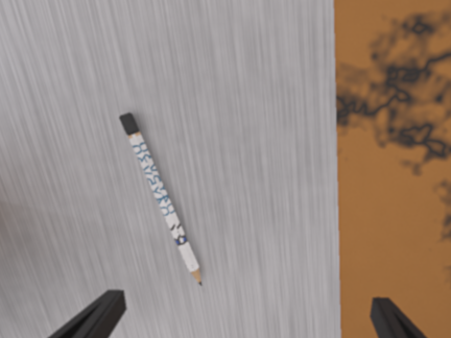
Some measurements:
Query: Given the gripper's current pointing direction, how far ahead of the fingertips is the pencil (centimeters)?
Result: 10.4 cm.
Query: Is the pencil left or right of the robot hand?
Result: Left, no doubt.
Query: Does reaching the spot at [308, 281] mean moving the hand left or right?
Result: I'm going with right.
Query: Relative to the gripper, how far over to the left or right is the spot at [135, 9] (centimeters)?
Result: Approximately 6.4 cm to the left.
